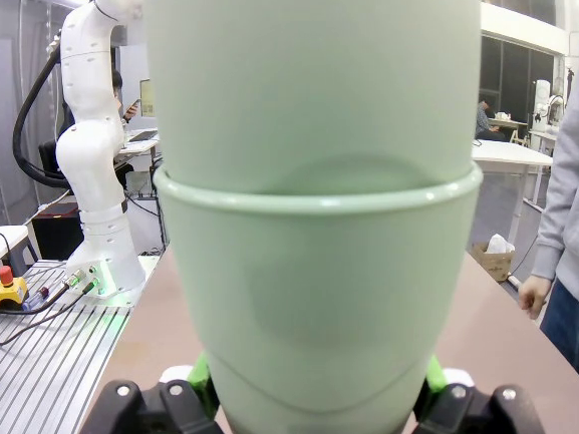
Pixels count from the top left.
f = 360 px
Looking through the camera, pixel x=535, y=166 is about 177.6 cm away.
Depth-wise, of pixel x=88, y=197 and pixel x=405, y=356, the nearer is pixel x=405, y=356.
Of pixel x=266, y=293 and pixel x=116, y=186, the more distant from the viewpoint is pixel x=116, y=186.
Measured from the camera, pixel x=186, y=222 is 6.5 cm away.
